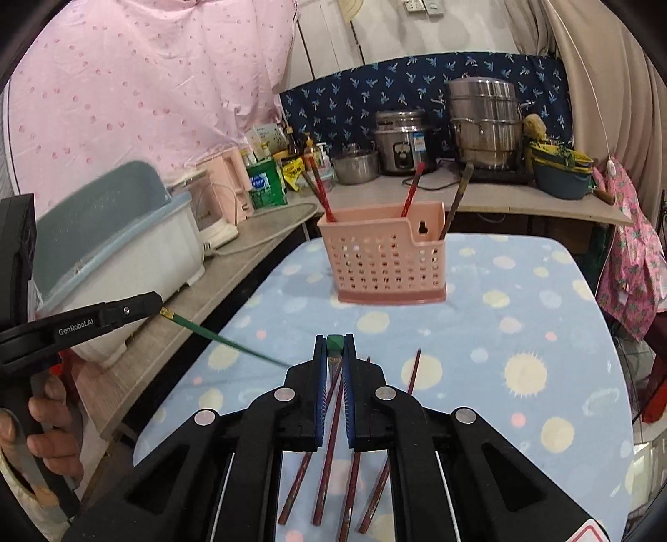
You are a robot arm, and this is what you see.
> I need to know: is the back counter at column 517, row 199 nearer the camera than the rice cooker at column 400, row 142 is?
yep
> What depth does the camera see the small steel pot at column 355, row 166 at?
I'd estimate 90.6 centimetres.
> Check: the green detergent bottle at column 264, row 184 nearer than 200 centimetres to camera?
yep
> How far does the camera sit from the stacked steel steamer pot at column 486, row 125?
About 59.6 centimetres from the camera.
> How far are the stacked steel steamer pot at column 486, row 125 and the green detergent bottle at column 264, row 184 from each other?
Somewhere around 76.8 centimetres.
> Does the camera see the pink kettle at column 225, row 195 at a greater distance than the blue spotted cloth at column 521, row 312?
yep
